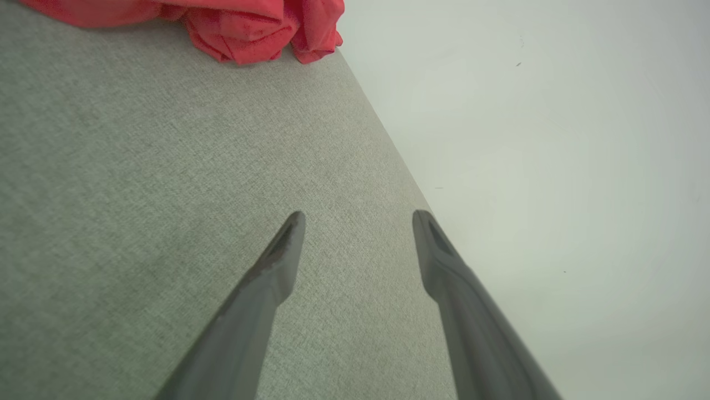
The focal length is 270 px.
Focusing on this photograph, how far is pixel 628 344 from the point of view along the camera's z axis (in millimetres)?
789

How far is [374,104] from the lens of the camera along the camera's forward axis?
0.586 meters

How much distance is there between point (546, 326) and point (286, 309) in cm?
98.2

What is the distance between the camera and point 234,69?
0.185 meters

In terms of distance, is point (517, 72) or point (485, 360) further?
point (517, 72)

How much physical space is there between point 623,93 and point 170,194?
0.728m

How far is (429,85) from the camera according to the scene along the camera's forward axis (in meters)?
0.544

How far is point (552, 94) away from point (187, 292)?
0.658m

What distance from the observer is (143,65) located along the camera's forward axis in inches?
5.37

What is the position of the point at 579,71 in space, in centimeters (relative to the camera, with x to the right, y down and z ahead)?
(42.4, -26.3, 47.5)

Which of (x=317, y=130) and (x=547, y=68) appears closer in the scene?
(x=317, y=130)

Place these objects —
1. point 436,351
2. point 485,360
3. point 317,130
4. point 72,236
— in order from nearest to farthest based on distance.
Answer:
point 485,360 < point 72,236 < point 317,130 < point 436,351

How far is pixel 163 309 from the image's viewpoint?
117mm

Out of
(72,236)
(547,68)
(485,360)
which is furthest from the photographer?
(547,68)

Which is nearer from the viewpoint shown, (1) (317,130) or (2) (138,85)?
(2) (138,85)

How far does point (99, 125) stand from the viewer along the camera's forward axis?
0.114m

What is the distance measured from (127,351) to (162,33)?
17.0cm

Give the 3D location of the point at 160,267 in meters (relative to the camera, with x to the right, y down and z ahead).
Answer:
(-0.089, 0.026, 0.120)

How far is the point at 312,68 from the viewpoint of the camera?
276mm

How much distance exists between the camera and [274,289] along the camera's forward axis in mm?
81

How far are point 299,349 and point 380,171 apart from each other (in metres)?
0.217

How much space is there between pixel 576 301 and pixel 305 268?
3.002 feet

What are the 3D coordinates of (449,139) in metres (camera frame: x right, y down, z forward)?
(0.213, -0.160, 0.592)
